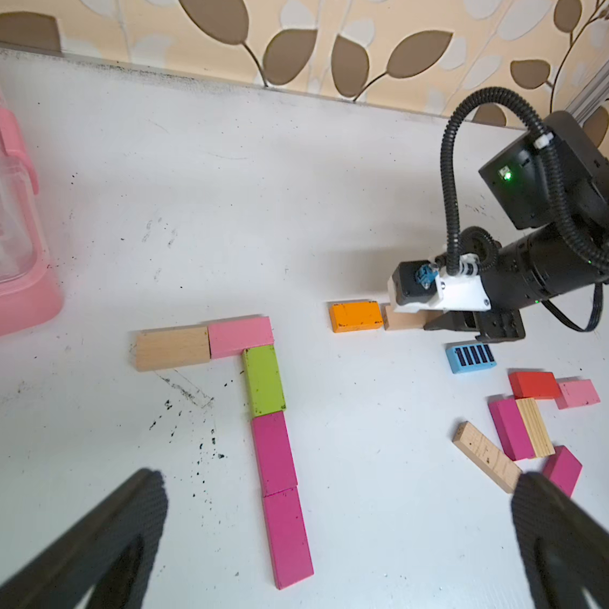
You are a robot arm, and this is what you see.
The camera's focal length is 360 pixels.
<question>Align with the wooden block near <175, 347>: left or right?
[A] right
[B] left</question>
<answer>B</answer>
<question>Please say if the lime green block near <262, 362> is on the left or right of the tool.
[A] right
[B] left</question>
<answer>B</answer>
<question>Give me the in-plane correction for aiming the gripper at the pink block near <283, 513>.
[A] left by 1.9 inches, then up by 7.9 inches
[B] right by 1.9 inches, then down by 7.9 inches
[C] left by 1.9 inches, then down by 7.9 inches
[D] right by 1.9 inches, then up by 7.9 inches</question>
<answer>C</answer>
